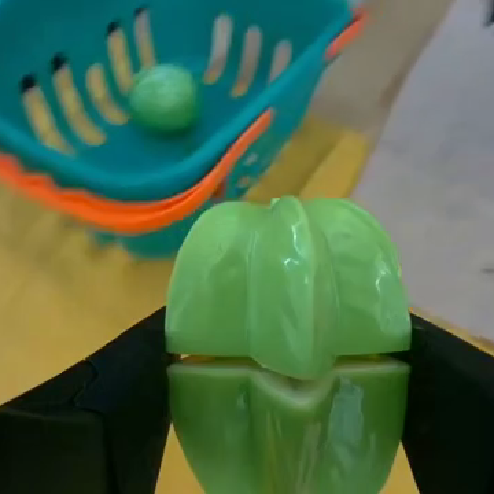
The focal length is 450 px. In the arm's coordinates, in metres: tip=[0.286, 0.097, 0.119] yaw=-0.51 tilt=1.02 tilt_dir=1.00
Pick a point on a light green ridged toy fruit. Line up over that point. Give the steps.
Light green ridged toy fruit: at (287, 309)
Where the gripper would land: (282, 328)
Gap right in the picture ≈ -0.004 m
Gap up in the picture ≈ -0.011 m (measured in the arm's xy plane; from this camera angle, the point appears above the landing spot)
Picture right, in the arm's axes = (cos(yaw), sin(yaw)) = (cos(-0.51), sin(-0.51)) = (0.873, -0.488)
Picture up, in the arm's axes = (-sin(yaw), cos(yaw)) = (0.488, 0.873)
Move = gap right × picture right + gap up × picture up = -0.004 × (0.873, -0.488) + (-0.011) × (0.488, 0.873) = (-0.009, -0.008) m
New position = tip + move = (0.286, 0.097) + (-0.009, -0.008) = (0.277, 0.089) m
Length of the move = √((-0.009)² + (-0.008)²) = 0.012 m
Already lined up (within 0.02 m)? 0.012 < 0.02, so yes
